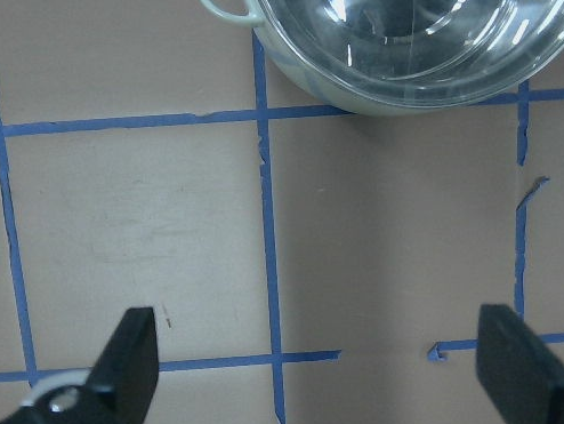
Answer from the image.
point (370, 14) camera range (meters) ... 0.43
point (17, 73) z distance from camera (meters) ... 0.47
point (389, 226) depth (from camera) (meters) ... 0.50
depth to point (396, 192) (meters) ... 0.50
